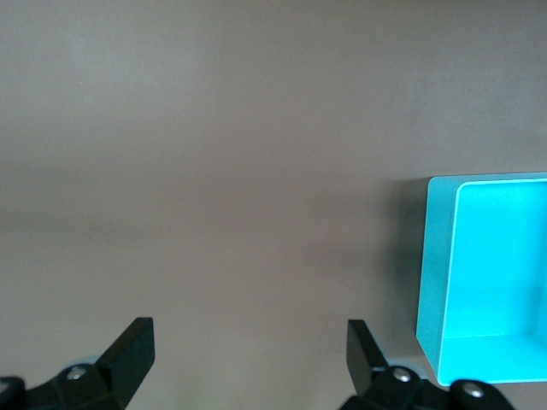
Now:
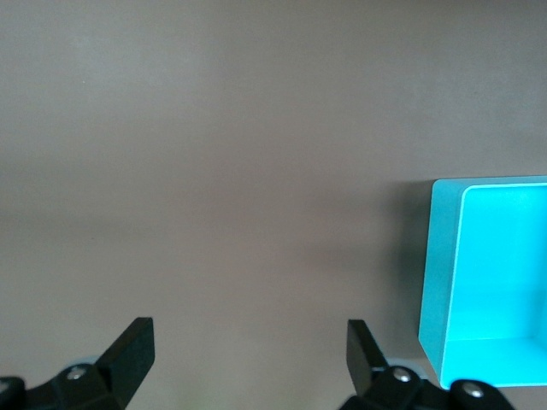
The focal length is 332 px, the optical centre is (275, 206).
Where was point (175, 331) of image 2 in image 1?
[174, 331]
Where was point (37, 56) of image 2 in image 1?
[33, 59]
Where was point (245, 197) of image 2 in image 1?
[242, 197]
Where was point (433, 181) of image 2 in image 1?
[429, 179]
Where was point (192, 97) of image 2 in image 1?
[188, 98]
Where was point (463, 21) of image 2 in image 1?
[456, 19]
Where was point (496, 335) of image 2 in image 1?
[494, 332]
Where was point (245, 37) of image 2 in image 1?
[240, 37]
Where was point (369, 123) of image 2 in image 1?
[364, 122]
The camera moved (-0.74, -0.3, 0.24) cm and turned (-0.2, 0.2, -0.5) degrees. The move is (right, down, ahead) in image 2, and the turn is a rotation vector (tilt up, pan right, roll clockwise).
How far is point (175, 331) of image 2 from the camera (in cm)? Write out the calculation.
Same point in image 1: (174, 331)
Lens distortion: small
Without the rotation = (174, 331) rotated by (0.2, -0.2, 0.5) degrees = (172, 329)
Parallax in x = 172 - 175 = -3 px, too small to triangulate
Depth by eye ~ 58.5 cm
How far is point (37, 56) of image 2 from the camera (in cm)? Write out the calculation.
Same point in image 1: (33, 59)
Lens distortion: small
Without the rotation = (33, 59) rotated by (0.2, -0.2, 0.5) degrees = (32, 55)
Parallax in x = 32 - 37 = -5 px, too small to triangulate
Depth by eye ~ 46.6 cm
